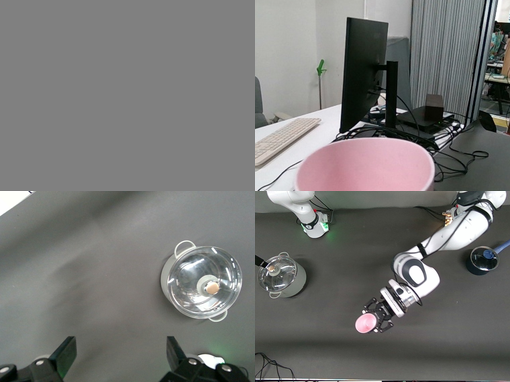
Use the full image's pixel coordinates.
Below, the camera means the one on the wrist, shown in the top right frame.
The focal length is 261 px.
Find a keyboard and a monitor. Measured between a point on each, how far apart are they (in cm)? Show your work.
Keyboard: at (273, 140), depth: about 97.4 cm
Monitor: at (365, 73), depth: about 84.0 cm
Gap across the image: about 42.7 cm
Depth gap = 97.4 - 84.0 = 13.4 cm
Straight-line distance = sqrt(gap across the image^2 + depth gap^2) = sqrt(42.7^2 + 13.4^2) = 44.8 cm
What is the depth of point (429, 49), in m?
2.546
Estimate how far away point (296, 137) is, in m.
1.034
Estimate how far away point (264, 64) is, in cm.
222.0
